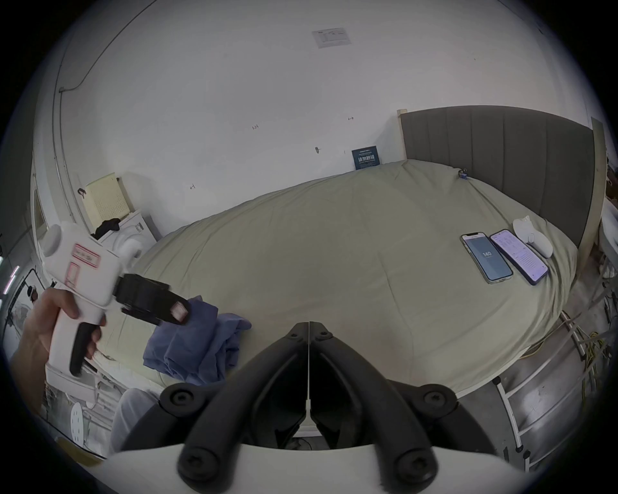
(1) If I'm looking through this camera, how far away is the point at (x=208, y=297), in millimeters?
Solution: 418
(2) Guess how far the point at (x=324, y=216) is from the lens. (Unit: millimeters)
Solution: 600
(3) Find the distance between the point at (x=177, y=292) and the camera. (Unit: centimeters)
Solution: 47.5
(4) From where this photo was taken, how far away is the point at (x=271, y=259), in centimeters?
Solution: 48.0
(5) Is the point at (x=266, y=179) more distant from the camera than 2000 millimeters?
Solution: No.
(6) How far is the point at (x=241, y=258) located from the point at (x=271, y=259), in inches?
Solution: 4.5
